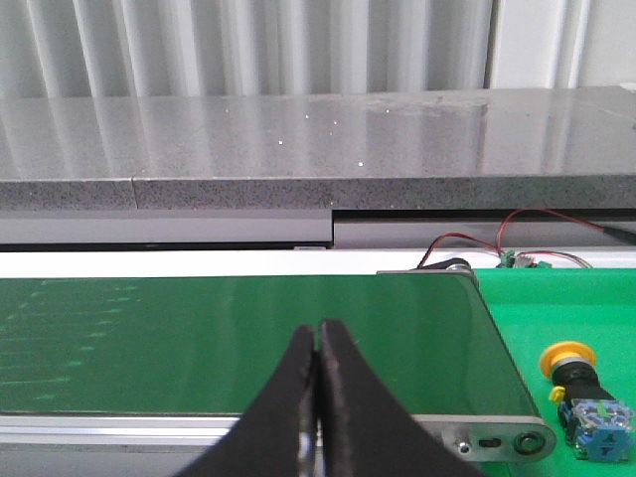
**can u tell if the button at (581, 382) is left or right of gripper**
Right

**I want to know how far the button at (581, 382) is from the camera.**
33.7 cm

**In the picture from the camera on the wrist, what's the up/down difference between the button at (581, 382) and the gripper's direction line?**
14.7 cm down

